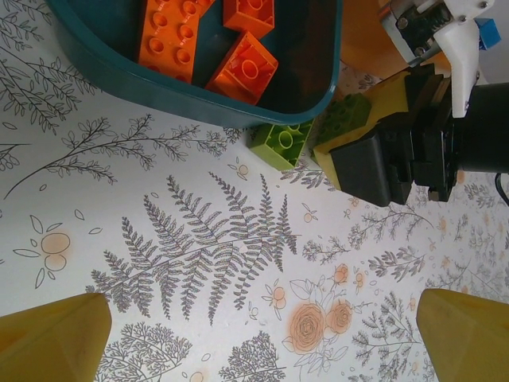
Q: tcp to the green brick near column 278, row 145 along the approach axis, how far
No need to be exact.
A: 0.15 m
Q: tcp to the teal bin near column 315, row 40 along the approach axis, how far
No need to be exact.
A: 0.17 m
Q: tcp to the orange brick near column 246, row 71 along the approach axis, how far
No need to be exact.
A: 0.16 m
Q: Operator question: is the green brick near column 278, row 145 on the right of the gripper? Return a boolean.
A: True
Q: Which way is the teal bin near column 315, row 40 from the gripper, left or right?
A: Right
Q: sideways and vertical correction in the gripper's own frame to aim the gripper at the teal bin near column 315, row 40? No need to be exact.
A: Right 0.04 m, up 0.07 m
